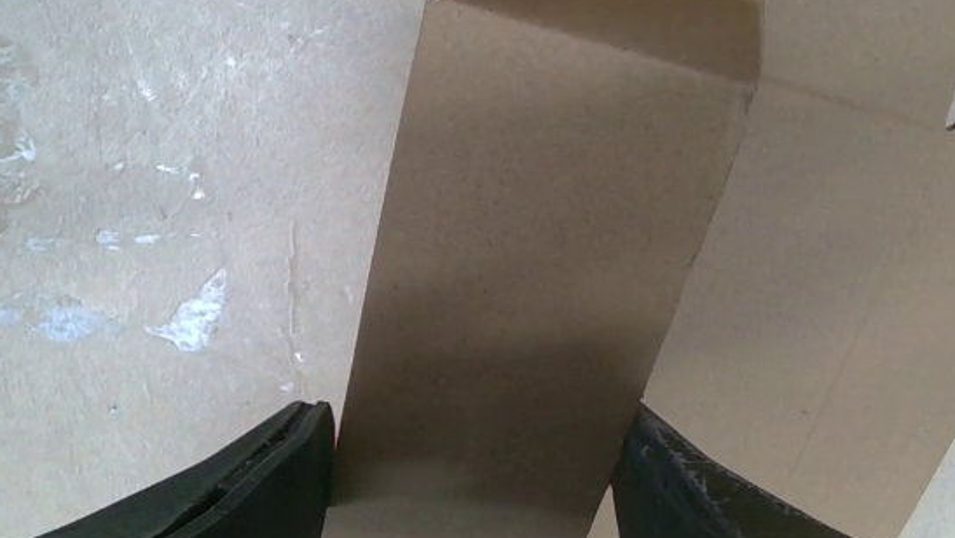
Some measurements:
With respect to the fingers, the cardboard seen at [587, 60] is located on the right.
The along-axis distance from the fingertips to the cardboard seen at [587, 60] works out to 15 millimeters.
